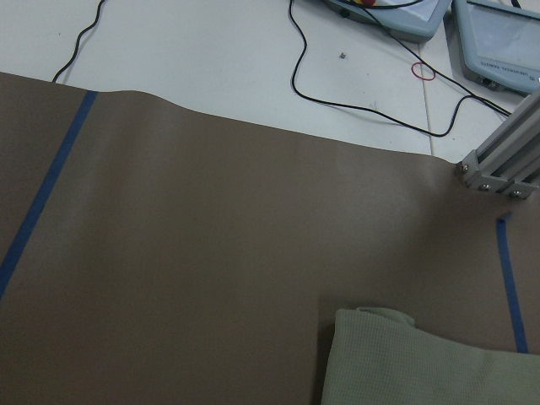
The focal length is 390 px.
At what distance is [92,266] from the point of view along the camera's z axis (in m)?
0.284

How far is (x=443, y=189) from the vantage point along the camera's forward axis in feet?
1.234

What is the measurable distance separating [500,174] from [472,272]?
0.335 ft

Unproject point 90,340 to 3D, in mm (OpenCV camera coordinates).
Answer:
(-119, 90, 259)

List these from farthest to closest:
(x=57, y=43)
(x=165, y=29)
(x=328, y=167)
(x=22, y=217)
(x=165, y=29) → (x=57, y=43) → (x=328, y=167) → (x=22, y=217)

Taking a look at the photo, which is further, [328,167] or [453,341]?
[328,167]

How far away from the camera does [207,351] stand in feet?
0.880

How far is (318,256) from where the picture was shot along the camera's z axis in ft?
1.045

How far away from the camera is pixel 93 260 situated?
0.286 metres

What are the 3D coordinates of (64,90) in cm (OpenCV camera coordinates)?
(-19.0, -10.5, 36.1)

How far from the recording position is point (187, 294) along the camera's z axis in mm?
285

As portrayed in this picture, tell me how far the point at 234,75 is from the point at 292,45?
124 mm

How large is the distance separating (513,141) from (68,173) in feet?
1.213

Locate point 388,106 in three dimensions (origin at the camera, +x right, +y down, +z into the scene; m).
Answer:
(0.178, -0.148, 0.593)

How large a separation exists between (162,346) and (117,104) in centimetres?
22.3

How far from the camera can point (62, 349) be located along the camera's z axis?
254 millimetres

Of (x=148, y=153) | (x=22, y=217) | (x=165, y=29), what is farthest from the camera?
(x=165, y=29)

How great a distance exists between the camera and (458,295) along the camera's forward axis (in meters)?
0.322

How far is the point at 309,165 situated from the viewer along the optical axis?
0.364m

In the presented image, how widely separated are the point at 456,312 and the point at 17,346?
31.8cm

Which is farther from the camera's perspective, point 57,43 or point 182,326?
point 57,43

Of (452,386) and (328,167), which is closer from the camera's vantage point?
(452,386)

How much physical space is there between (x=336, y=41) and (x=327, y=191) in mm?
396
